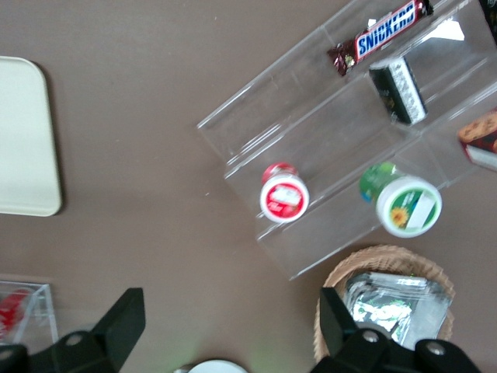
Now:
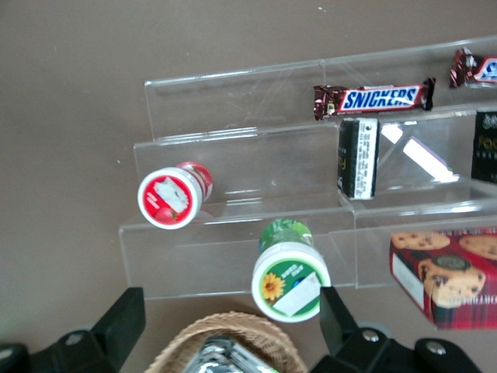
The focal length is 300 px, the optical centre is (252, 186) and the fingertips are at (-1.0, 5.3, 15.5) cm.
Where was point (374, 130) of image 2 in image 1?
[404, 65]
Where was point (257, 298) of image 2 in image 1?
[392, 229]
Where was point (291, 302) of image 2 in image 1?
[417, 219]
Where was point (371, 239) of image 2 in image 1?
[441, 144]
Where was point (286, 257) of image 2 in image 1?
[399, 193]
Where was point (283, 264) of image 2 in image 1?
[399, 198]
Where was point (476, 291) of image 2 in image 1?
out of view
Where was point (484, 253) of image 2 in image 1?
out of view
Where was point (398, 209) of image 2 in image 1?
[451, 112]
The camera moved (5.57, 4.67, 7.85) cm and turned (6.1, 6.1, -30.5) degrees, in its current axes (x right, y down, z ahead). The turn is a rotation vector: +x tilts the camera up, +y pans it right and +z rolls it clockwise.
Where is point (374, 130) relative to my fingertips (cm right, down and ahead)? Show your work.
Match in image 1: (404, 65)
Lens distortion: small
Corrected for the turn = (404, 65) rotated by (-6.1, -6.1, 30.5) degrees = (393, 182)
Shift in y = 182 - 130 = 52 px
Pixels from centre = 182 - 186 = -4 px
Depth = (focal length * move down - pixels from centre * move ahead) / shift = (300 * 4.67 - (-4) * 7.85) / 52 = (1401 - (-31.4)) / 52 = 1432.4 / 52 = 27.5 cm
Right of the camera = (x - centre x) * depth / focal length = (374 - 252) * 27.5 / 300 = 11.2 cm
Down from the camera = (y - centre y) * depth / focal length = (130 - 186) * 27.5 / 300 = -5.1 cm
Offset = (right, down, depth) - fingertips = (11.2, -5.1, 27.5) - (-1.0, 5.3, 15.5) = (12.2, -10.4, 12.0) cm
Between the fingers? no
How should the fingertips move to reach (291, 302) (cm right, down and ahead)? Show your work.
Match in image 1: (417, 219)
Lens distortion: small
Corrected for the turn = (417, 219) rotated by (-6.1, -6.1, 30.5) degrees = (337, 319)
Shift in x = 337 - 291 = 46 px
Pixels from centre = 337 - 252 = 85 px
Depth = (focal length * move right - pixels from centre * move ahead) / shift = (300 * 5.57 - 85 * 7.85) / 46 = (1671 - 667.25) / 46 = 1003.75 / 46 = 21.8 cm
Right of the camera = (x - centre x) * depth / focal length = (291 - 252) * 21.8 / 300 = 2.8 cm
Down from the camera = (y - centre y) * depth / focal length = (302 - 186) * 21.8 / 300 = 8.4 cm
Offset = (right, down, depth) - fingertips = (2.8, 8.4, 21.8) - (-1.0, 5.3, 15.5) = (3.8, 3.1, 6.3) cm
Between the fingers? no
